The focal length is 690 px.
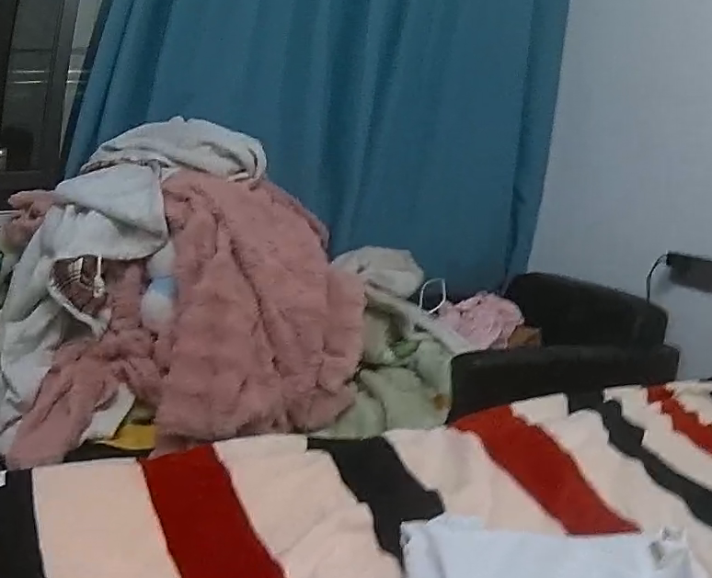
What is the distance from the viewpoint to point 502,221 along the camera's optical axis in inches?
87.67

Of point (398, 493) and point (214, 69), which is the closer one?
point (398, 493)

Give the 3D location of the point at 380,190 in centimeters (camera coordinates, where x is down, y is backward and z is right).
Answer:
(-29.1, -200.6, 6.7)

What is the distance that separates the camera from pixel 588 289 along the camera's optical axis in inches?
74.21

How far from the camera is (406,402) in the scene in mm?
1450

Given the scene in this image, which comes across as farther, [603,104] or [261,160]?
[603,104]

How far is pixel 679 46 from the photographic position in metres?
1.738

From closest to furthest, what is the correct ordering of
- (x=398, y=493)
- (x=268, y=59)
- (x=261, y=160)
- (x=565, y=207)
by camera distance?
(x=398, y=493) < (x=261, y=160) < (x=268, y=59) < (x=565, y=207)

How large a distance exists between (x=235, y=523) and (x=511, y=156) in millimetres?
1811

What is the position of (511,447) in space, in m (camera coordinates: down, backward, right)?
(0.196, -0.821, 0.194)

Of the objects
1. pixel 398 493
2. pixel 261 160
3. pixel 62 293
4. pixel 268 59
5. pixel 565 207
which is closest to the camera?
pixel 398 493

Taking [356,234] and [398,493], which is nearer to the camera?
[398,493]

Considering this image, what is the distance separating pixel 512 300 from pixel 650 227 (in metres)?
0.489

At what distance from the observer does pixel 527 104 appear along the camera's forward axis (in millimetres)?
2177

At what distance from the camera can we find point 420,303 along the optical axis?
184.0 cm

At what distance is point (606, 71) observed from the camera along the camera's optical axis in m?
1.981

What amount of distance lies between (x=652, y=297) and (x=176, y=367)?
4.225 feet

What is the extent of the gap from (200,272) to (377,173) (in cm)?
87.7

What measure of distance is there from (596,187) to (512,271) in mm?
424

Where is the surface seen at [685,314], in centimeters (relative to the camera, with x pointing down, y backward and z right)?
(4.3, -167.7, 87.3)

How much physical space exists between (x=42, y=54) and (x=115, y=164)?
57.5 cm

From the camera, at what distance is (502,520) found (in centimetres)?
69.1

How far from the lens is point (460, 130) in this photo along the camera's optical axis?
2.088m
